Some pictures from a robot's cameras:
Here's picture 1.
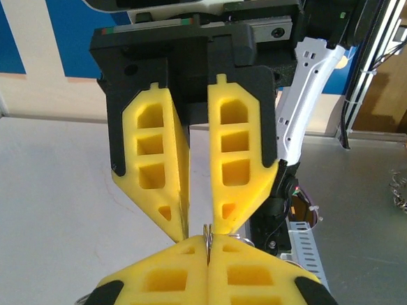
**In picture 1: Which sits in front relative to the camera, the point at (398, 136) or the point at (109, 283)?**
The point at (109, 283)

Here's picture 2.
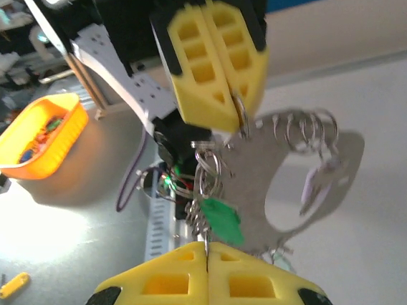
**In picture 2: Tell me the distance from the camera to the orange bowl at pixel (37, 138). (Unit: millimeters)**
728 millimeters

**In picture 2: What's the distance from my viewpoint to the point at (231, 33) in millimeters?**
139 millimeters

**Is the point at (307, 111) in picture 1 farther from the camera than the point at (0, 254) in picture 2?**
No

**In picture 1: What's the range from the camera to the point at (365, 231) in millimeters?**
528 millimeters

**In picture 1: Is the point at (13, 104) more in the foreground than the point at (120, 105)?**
No

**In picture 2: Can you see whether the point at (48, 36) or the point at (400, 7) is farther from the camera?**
The point at (400, 7)

